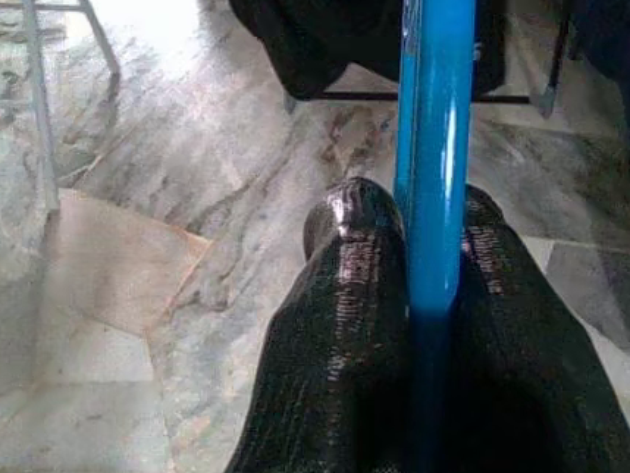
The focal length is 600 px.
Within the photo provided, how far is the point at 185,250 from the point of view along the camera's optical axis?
3.169ft

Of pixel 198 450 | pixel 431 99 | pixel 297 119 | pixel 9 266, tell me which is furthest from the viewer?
pixel 297 119

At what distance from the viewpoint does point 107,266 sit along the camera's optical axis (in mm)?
950

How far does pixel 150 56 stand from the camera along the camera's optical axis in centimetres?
126.2

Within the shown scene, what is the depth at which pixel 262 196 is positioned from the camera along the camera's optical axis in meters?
1.029

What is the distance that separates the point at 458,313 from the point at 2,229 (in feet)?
3.491

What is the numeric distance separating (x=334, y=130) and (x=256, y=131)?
148mm

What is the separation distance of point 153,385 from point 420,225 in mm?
837

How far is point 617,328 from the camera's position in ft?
2.861

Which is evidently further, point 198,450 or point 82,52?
point 82,52

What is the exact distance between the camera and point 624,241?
0.964 meters

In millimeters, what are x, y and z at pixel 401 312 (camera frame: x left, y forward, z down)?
(-9, 62, 8)

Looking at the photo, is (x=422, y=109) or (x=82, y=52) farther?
(x=82, y=52)

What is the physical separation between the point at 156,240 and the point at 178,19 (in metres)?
0.623

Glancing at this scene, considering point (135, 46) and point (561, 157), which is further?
point (135, 46)

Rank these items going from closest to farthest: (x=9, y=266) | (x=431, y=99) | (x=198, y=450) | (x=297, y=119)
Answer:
(x=431, y=99), (x=198, y=450), (x=9, y=266), (x=297, y=119)

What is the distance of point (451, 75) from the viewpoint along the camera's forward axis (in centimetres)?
6.1

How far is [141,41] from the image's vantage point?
50.79 inches

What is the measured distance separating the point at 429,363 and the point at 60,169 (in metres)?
1.111

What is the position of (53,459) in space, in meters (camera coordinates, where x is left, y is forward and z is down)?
(0.330, 0.793, 0.281)

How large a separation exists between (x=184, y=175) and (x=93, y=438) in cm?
45.1

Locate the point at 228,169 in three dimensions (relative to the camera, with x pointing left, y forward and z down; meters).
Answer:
(0.154, 1.067, -0.120)

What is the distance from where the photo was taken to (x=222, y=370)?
2.792 ft
